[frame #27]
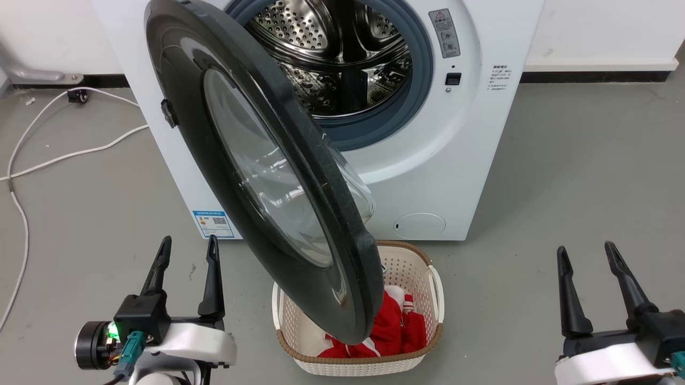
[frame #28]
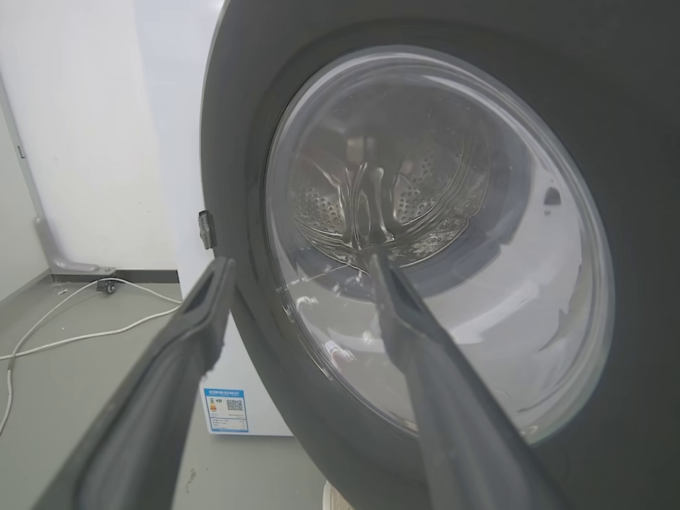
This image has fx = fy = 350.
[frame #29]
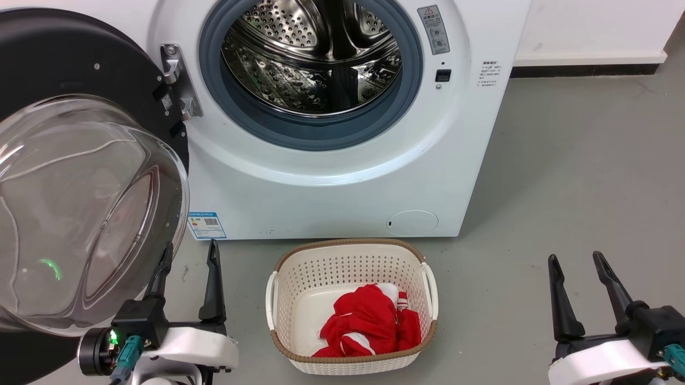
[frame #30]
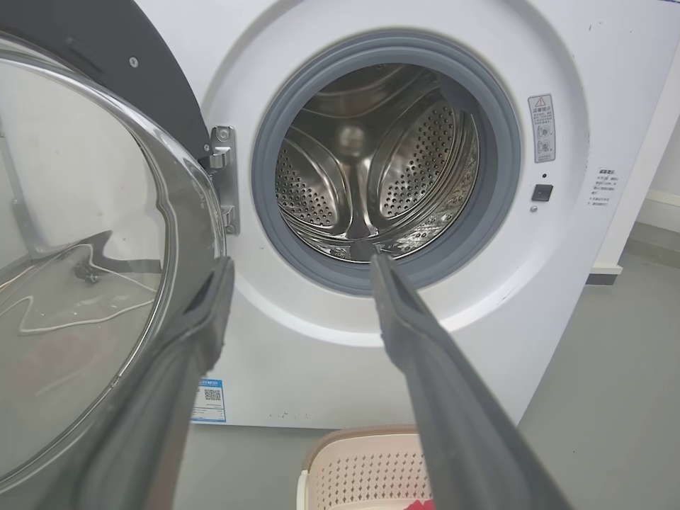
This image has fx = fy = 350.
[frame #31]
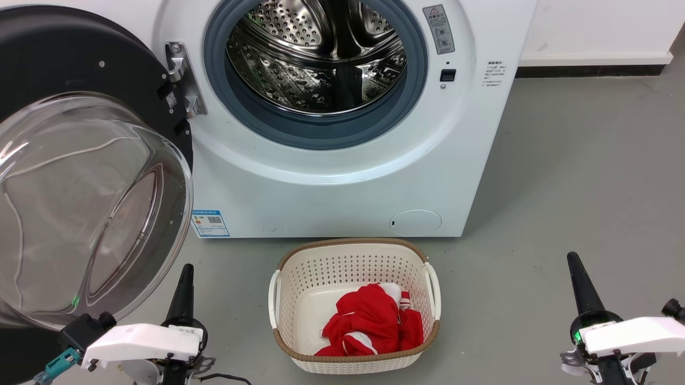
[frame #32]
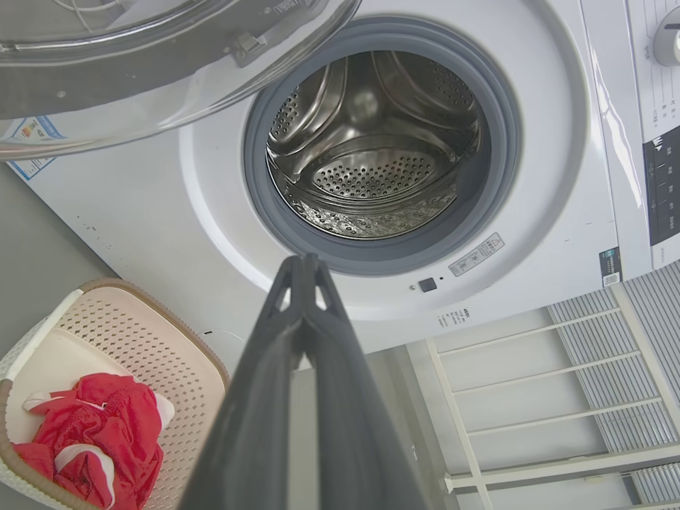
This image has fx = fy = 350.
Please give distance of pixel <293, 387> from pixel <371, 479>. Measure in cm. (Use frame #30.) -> 17.9
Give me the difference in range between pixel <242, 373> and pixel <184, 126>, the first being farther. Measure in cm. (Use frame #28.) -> 17.0
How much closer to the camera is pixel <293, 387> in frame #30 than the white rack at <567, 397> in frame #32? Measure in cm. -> 107.2
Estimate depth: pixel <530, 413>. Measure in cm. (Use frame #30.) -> 74.9
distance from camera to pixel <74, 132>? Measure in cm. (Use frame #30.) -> 20.1
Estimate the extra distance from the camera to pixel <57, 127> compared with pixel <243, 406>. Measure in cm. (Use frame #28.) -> 30.2
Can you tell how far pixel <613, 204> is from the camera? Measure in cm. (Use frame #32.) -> 45.5
